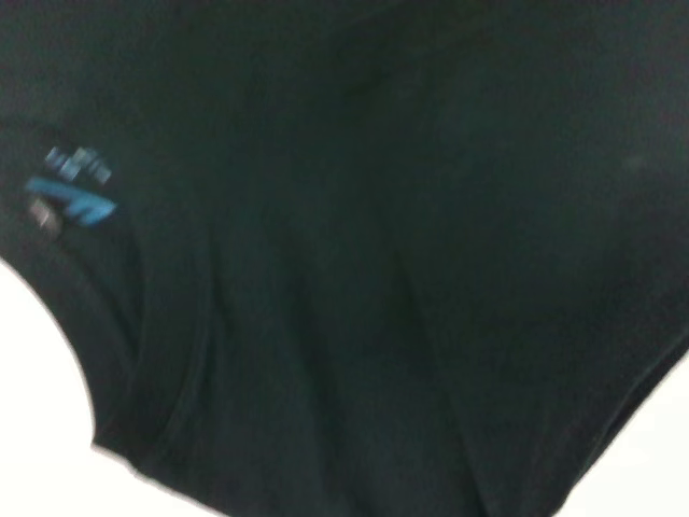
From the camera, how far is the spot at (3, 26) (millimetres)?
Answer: Roughly 300 millimetres from the viewpoint.
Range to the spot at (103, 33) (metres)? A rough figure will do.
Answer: Somewhere near 0.29 metres.
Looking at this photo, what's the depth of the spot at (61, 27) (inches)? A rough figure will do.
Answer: About 12 inches.
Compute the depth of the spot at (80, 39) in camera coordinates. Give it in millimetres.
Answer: It's 293 millimetres away.
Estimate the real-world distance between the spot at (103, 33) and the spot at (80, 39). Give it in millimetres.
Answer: It comes to 12 millimetres.
